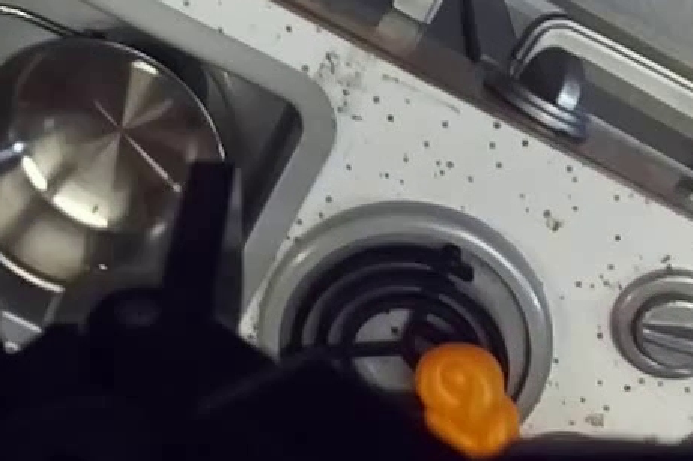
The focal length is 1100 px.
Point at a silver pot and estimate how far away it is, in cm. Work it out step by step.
Pixel: (84, 126)
Edge pixels: (35, 283), (111, 36)
Apparent size = √((111 - 35)² + (283 - 36)²) = 258 px
Physical size ≈ 12.6 cm
Depth = focal length · physical size / apparent size = 1100 · 12.6 / 258 = 53.7 cm
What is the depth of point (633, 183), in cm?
49.4
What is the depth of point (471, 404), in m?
0.48
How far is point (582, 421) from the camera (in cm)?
51.5
